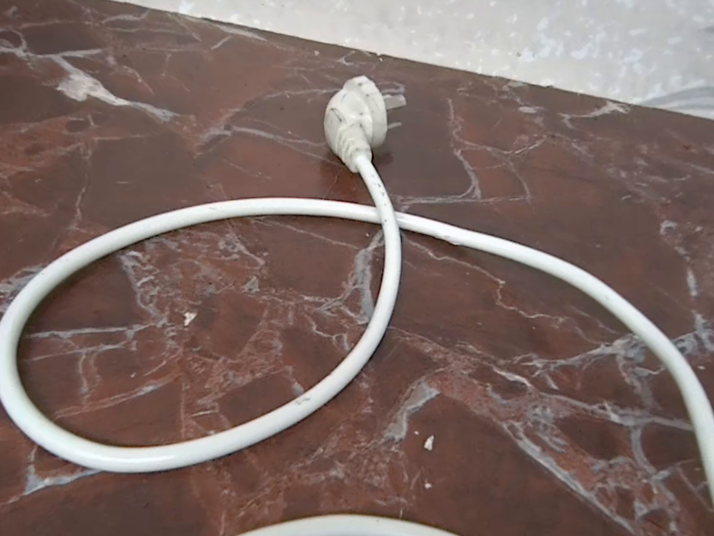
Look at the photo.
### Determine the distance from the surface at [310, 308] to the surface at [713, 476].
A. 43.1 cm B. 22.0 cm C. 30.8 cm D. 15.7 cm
D. 15.7 cm

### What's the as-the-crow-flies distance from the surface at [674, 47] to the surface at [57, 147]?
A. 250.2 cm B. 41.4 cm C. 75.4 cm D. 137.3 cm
B. 41.4 cm

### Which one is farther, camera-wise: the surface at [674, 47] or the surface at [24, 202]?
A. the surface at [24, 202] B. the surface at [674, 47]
B. the surface at [674, 47]

